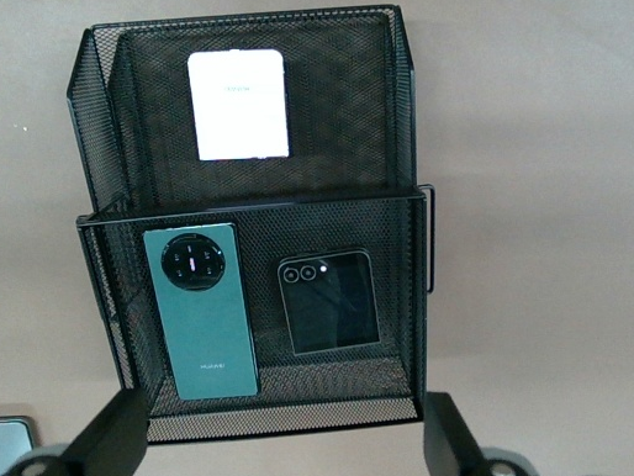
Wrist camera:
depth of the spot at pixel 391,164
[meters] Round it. 0.48 m
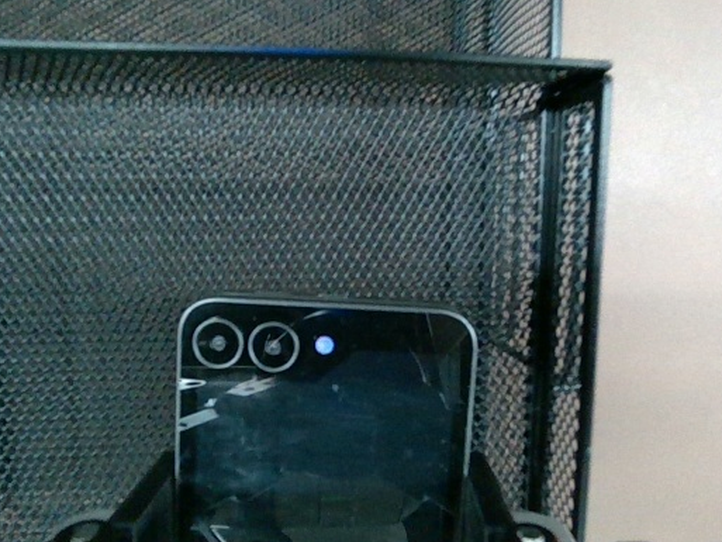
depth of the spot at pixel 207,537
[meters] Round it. 0.13 m
